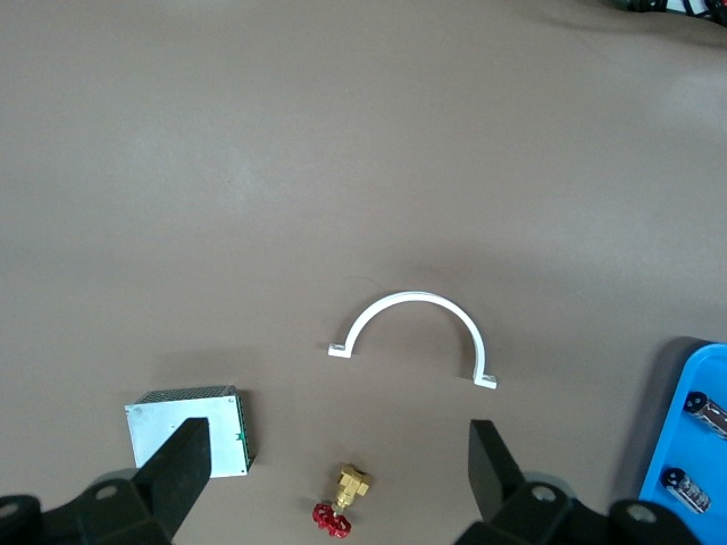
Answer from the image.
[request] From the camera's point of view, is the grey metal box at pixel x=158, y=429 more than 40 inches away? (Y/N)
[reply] N
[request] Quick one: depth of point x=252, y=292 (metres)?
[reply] around 0.522 metres
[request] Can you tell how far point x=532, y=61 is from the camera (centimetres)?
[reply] around 48.7 centimetres
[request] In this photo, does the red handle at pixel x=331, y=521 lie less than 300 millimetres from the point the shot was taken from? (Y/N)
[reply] N
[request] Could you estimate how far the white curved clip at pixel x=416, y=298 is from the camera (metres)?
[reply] around 0.498 metres
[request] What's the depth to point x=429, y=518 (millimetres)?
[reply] around 557 millimetres
